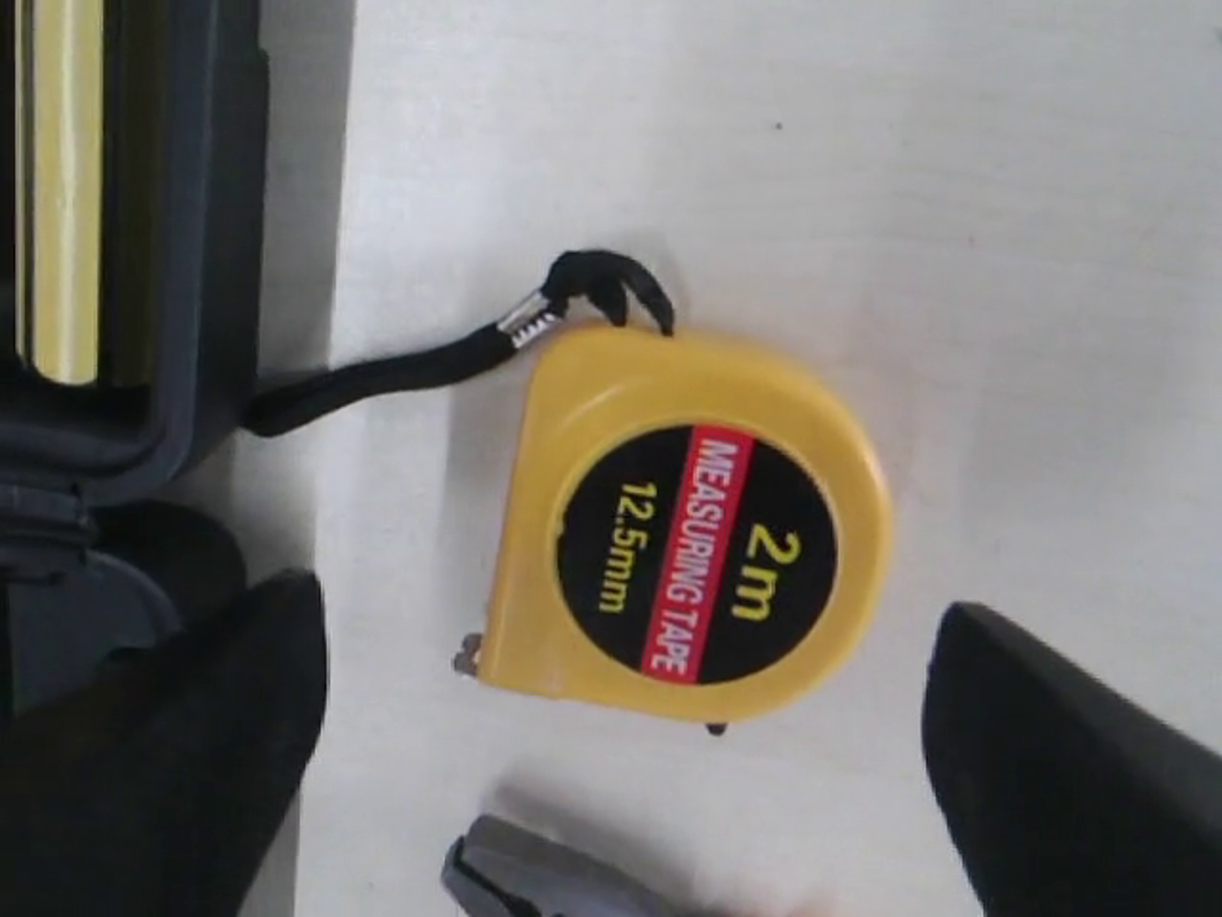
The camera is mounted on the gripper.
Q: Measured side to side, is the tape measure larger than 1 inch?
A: yes
